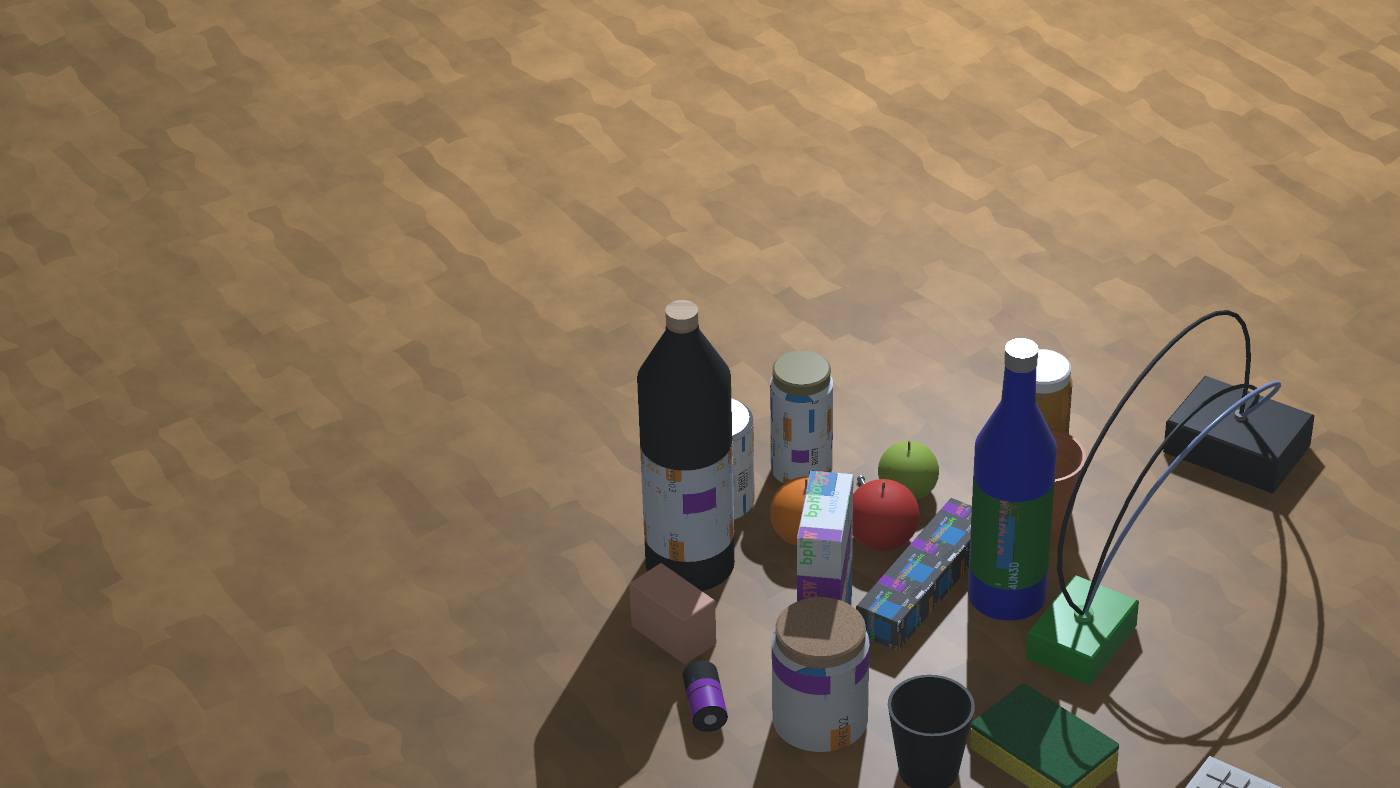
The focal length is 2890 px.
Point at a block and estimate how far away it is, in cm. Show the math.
Location: (673, 613)
Opposite edges: (631, 582), (715, 643)
Size in the image = √((715 - 631)² + (643 - 582)²) = 104 px
Physical size ≈ 9.9 cm
Depth = focal length × physical size / size in the image = 2890 × 9.9 / 104 = 275.1 cm
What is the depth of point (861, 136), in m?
3.43
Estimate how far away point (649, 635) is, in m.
2.76
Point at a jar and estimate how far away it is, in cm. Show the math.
Location: (820, 674)
Opposite edges: (820, 597), (820, 751)
Size in the image = 751 - 597 = 154 px
Physical size ≈ 14.1 cm
Depth = focal length × physical size / size in the image = 2890 × 14.1 / 154 = 264.6 cm
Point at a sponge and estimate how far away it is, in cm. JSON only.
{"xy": [1043, 742], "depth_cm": 260.2}
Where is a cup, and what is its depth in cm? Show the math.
Location: (930, 729)
Opposite edges: (892, 731), (968, 731)
Size in the image = 968 - 892 = 76 px
Physical size ≈ 6.7 cm
Depth = focal length × physical size / size in the image = 2890 × 6.7 / 76 = 254.8 cm
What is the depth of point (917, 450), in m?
2.89
